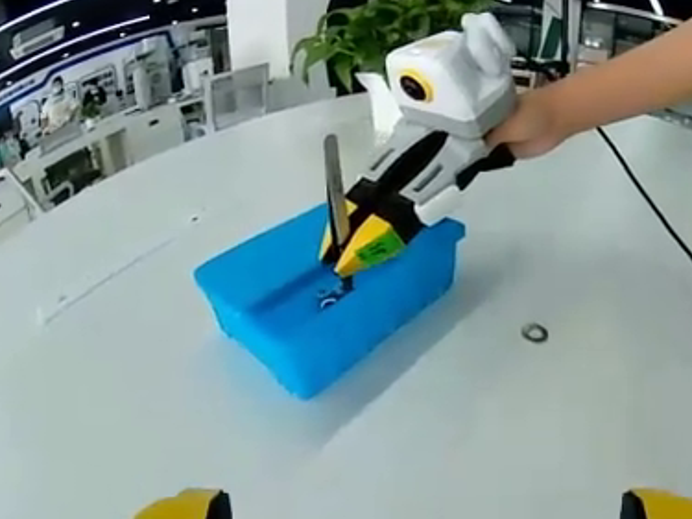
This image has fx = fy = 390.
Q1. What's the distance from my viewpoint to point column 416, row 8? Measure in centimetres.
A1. Roughly 58.0 centimetres.

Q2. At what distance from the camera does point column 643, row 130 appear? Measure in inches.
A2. Somewhere near 35.6 inches.

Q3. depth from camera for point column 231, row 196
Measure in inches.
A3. Close to 21.5 inches.

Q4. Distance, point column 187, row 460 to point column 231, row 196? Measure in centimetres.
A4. approx 41.4 centimetres

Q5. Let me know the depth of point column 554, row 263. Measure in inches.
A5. 12.5 inches.

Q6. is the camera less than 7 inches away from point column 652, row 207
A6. no

